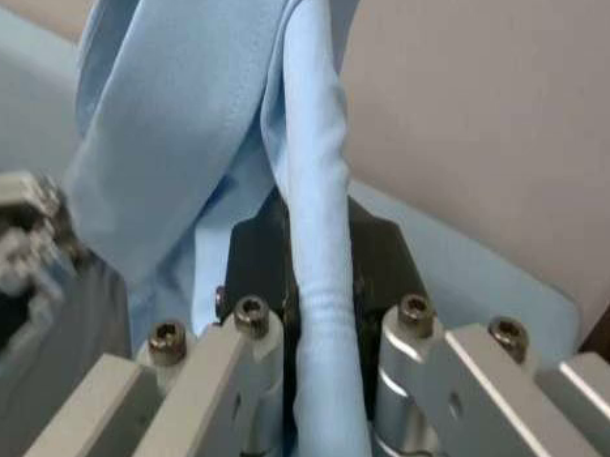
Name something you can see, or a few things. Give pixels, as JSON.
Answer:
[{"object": "shirt", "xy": [316, 259]}]

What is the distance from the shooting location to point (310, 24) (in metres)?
0.133

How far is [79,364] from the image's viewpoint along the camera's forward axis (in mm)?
741

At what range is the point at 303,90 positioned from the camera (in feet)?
0.413

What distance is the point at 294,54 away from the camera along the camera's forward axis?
0.130 meters

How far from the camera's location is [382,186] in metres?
0.772
